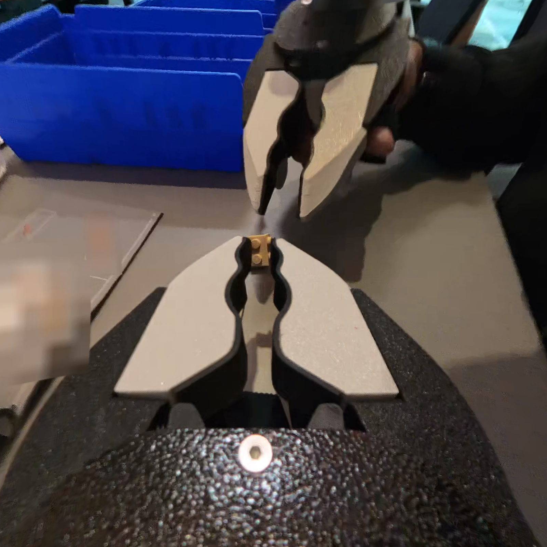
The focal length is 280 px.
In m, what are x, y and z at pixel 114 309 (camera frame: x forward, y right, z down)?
(0.204, -0.123, 0.027)

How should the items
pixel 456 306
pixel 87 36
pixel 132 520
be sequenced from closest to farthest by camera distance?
pixel 132 520, pixel 456 306, pixel 87 36

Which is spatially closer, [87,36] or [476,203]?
[476,203]

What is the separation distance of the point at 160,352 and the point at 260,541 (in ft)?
0.15

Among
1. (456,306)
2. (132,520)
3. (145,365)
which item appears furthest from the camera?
(456,306)

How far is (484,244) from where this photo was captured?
26.0cm

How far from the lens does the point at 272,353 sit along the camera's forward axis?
75 millimetres

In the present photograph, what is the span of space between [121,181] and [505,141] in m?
0.42

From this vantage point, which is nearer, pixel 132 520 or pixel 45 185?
pixel 132 520

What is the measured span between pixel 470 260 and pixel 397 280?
7.3cm

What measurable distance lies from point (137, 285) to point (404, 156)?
335mm

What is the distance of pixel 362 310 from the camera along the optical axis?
88 mm

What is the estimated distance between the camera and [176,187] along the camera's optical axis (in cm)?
29.1

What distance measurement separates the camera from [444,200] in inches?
11.68

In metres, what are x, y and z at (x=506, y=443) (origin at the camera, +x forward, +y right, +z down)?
(0.168, 0.132, 0.097)

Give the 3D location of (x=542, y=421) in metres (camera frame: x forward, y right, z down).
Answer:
(0.177, 0.160, 0.088)

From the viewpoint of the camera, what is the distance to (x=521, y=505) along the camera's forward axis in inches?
6.01

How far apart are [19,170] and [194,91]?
0.774 feet

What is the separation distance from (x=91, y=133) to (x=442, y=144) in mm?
379

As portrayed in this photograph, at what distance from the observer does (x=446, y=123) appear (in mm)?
293

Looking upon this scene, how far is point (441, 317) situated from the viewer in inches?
8.45

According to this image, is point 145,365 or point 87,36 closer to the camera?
point 145,365

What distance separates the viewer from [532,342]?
20.6cm
